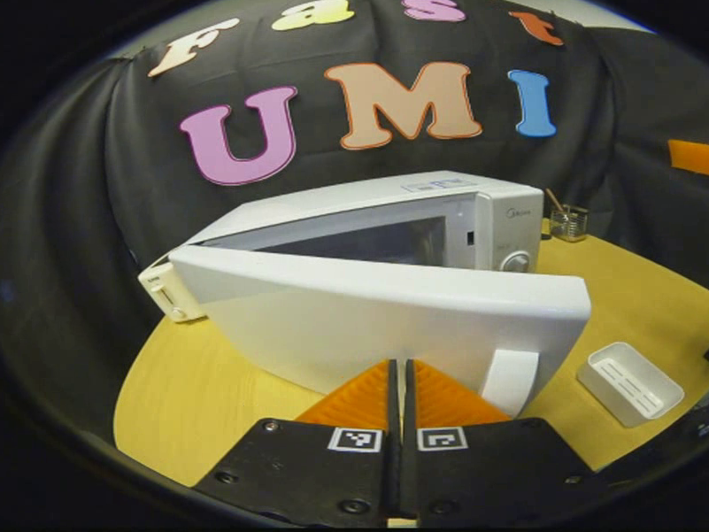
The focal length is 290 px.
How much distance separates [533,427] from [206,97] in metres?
0.778

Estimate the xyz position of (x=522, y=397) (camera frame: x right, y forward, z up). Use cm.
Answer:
(7.4, 10.0, -7.0)

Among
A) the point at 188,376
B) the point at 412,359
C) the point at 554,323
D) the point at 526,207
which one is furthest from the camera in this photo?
the point at 188,376

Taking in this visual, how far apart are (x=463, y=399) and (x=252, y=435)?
8.3cm

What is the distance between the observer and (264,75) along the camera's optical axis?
18.94 inches

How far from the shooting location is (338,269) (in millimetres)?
147

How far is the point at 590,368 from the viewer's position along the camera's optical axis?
0.628ft

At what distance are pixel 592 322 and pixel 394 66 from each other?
709 mm

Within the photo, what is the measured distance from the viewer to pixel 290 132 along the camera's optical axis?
0.565 metres

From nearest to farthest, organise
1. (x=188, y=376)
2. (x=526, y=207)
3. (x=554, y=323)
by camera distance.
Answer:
(x=554, y=323), (x=526, y=207), (x=188, y=376)

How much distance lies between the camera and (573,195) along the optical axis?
0.582 m

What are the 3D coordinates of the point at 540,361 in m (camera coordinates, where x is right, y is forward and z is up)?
(0.090, 0.110, -0.055)

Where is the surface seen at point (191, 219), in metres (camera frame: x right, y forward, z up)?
(-0.426, 0.636, 0.132)

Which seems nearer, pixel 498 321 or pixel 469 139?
pixel 498 321

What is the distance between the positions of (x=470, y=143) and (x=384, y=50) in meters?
0.351

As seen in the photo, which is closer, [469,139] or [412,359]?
[412,359]

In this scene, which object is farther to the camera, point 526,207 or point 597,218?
point 597,218

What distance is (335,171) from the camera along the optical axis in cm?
62.7

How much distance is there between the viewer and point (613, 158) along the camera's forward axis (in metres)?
0.510

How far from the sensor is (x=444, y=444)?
2.53 inches

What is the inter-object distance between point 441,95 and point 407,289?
2.162ft

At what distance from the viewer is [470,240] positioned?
0.301 m

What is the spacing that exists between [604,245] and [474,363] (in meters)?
0.646
